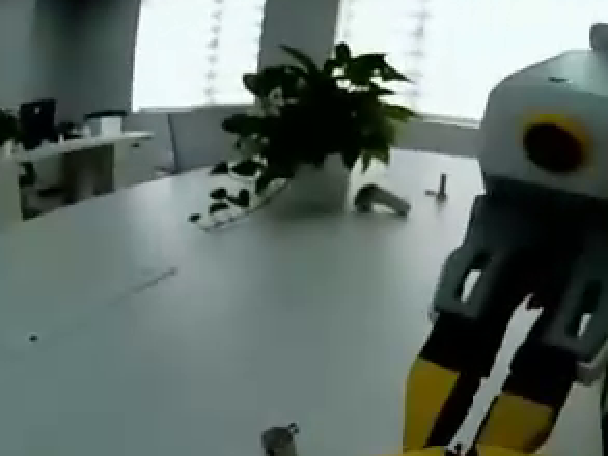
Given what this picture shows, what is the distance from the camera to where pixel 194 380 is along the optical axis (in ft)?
1.27

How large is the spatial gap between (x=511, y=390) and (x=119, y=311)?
49.4 cm

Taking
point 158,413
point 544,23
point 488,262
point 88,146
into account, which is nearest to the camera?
point 488,262

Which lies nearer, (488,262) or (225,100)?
(488,262)

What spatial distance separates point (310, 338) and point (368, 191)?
1.779 ft

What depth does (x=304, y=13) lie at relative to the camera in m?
2.76

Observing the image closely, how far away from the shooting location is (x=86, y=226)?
874 mm

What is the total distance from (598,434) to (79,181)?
3.83 m

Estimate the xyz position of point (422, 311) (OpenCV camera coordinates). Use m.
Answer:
(0.138, 0.099, 0.498)

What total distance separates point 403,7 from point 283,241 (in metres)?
2.23

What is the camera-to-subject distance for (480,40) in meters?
2.21

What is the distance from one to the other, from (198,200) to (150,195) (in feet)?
0.54

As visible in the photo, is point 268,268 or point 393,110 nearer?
point 268,268

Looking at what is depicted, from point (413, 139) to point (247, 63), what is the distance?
1510mm

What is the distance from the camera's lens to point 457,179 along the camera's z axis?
1.33m

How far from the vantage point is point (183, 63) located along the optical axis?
360.6 cm

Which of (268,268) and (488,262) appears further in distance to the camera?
(268,268)

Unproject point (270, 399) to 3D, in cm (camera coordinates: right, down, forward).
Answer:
(-3.5, 14.4, 36.1)

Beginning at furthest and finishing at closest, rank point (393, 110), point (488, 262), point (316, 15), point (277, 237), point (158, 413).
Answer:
point (316, 15), point (393, 110), point (277, 237), point (158, 413), point (488, 262)

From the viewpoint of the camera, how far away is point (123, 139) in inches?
118.94

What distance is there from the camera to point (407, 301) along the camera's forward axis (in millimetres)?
528

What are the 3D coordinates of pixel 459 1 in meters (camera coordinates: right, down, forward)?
(0.808, -1.355, 2.223)

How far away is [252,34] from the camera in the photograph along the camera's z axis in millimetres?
3144
